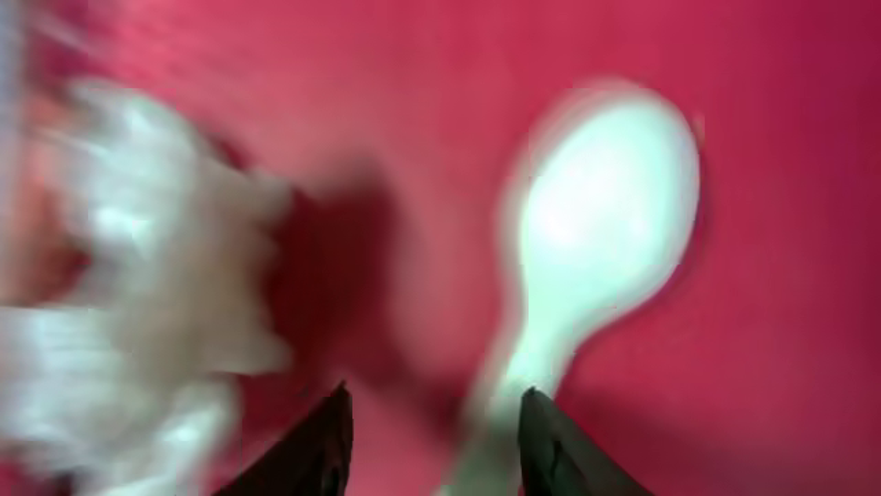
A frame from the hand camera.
The forward distance from the fingertips along the tool axis to the white spoon near column 599, row 222 is two centimetres.
To face the white spoon near column 599, row 222 head-on, the hand should translate four centimetres right and three centimetres up.
Going by the hand-eye camera, the hand must shift toward the crumpled tissue near column 153, row 303 up.
Centering the tool tip on the crumpled tissue near column 153, row 303 calls for a sideways translation of six centimetres left.
